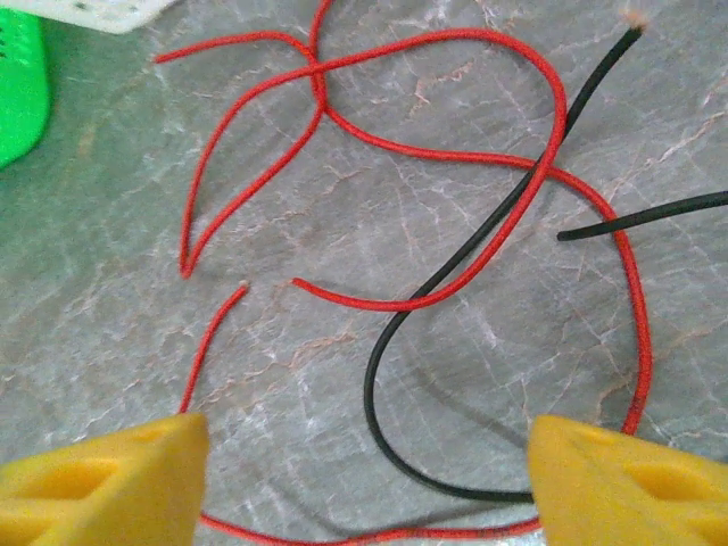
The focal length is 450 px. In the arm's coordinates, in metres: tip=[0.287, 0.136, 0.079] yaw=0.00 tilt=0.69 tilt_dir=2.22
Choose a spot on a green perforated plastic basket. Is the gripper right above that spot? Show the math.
Green perforated plastic basket: at (24, 79)
Where the gripper would land: (455, 384)
Gap right in the image ≈ -0.226 m
Gap up in the image ≈ 0.147 m
Image right, in the arm's axes = (cos(yaw), sin(yaw)) = (cos(0.00), sin(0.00)) = (1.000, 0.000)
Image up, in the arm's axes = (-sin(yaw), cos(yaw)) = (0.000, 1.000)
Move = gap right * image right + gap up * image up = -0.226 * (1.000, 0.000) + 0.147 * (0.000, 1.000) = (-0.226, 0.147) m
New position = tip + move = (0.287, 0.136) + (-0.226, 0.147) = (0.061, 0.283) m
Distance to move = sqrt((-0.226)^2 + 0.147^2) = 0.270 m
Lined up (within 0.02 m)? 0.270 >= 0.02, so no
